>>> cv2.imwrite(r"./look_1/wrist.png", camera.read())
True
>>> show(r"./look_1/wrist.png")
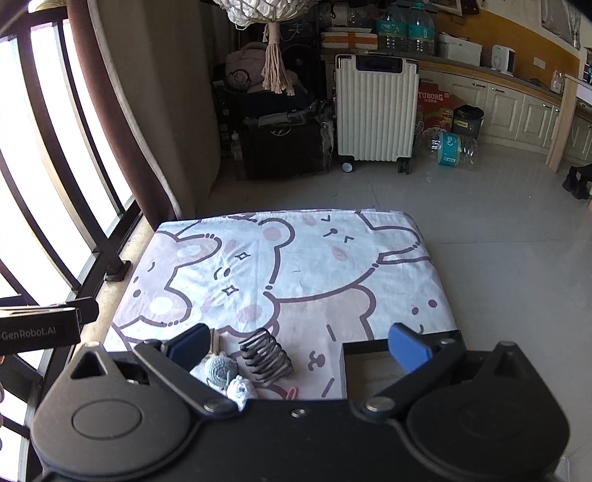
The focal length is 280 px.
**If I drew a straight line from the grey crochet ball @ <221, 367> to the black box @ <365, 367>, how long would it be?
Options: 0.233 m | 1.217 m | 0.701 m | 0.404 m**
0.233 m

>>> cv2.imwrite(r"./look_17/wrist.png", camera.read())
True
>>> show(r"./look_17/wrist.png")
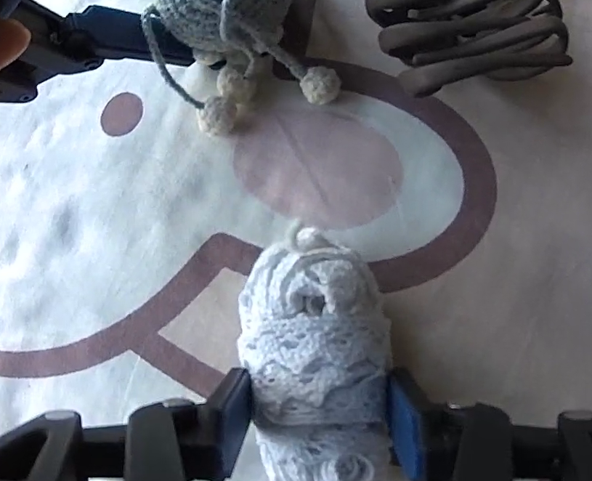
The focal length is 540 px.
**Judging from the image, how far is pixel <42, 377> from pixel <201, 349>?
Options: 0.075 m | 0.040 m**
0.075 m

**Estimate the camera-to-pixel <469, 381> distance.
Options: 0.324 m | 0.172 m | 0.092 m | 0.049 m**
0.172 m

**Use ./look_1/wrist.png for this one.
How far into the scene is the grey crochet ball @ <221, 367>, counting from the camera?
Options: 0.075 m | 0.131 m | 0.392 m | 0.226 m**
0.392 m

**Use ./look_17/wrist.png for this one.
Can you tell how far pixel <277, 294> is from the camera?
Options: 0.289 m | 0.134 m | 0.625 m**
0.134 m

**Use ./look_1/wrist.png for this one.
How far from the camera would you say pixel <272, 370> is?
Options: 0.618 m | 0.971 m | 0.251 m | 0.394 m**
0.394 m

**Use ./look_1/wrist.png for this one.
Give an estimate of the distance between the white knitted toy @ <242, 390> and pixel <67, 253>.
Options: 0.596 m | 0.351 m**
0.596 m

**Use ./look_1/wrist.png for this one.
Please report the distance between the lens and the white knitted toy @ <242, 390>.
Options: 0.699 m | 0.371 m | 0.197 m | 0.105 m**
0.371 m

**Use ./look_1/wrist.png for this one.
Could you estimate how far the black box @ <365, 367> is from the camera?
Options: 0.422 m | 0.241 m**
0.422 m

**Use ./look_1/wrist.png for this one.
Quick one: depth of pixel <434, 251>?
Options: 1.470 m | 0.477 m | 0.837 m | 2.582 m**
0.837 m

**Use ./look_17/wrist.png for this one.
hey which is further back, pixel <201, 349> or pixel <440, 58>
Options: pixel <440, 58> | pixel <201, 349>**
pixel <201, 349>

